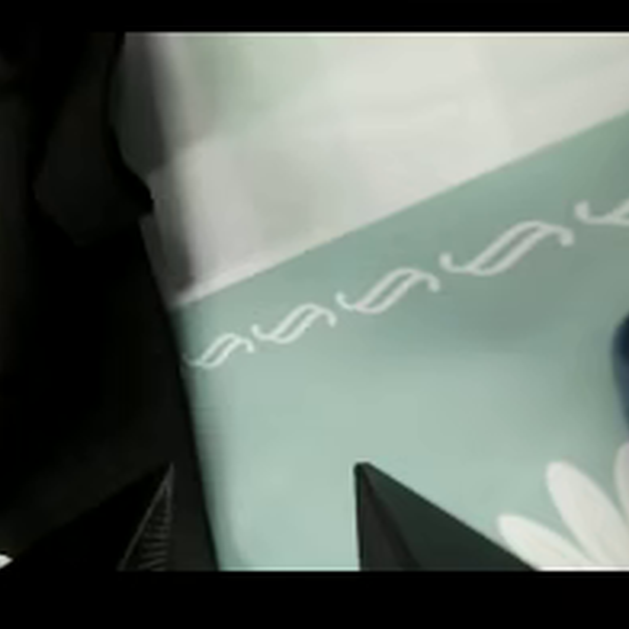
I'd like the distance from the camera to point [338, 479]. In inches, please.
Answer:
approximately 9 inches
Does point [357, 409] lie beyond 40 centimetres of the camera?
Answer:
no
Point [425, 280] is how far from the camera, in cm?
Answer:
approximately 20 centimetres
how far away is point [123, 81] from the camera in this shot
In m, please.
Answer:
approximately 0.24 metres
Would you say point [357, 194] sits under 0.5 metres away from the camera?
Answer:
yes
